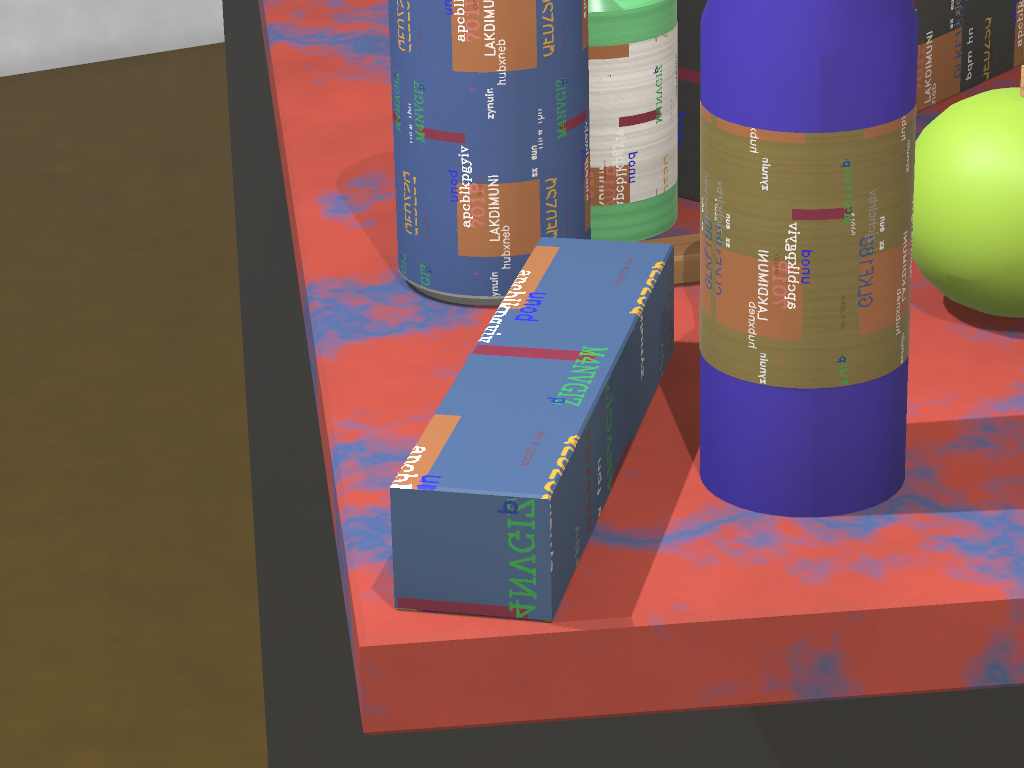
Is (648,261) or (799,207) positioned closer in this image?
(799,207)

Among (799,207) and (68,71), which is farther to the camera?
(68,71)

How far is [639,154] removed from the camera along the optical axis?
108.1 centimetres

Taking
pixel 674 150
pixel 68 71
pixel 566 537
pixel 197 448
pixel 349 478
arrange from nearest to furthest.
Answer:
pixel 566 537 → pixel 349 478 → pixel 674 150 → pixel 197 448 → pixel 68 71

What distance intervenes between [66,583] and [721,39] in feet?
7.161

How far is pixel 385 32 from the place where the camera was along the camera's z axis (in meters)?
1.336

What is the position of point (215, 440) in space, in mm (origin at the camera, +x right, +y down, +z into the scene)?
(-311, 59, 3253)

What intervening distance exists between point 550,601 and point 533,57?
0.243m

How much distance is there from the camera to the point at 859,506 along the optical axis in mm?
886

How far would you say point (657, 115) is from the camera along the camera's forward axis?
1081 mm

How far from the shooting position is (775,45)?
2.729 feet

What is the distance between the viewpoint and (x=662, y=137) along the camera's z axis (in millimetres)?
1087

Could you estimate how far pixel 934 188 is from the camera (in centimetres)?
99.2

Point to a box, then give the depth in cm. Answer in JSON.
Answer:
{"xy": [533, 432], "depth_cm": 85.1}

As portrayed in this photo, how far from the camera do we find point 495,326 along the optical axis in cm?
92.3

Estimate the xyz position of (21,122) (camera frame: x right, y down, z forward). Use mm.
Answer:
(-672, -358, 4253)

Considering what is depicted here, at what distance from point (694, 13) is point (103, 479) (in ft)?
7.005

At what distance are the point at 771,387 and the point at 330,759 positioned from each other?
1.452m
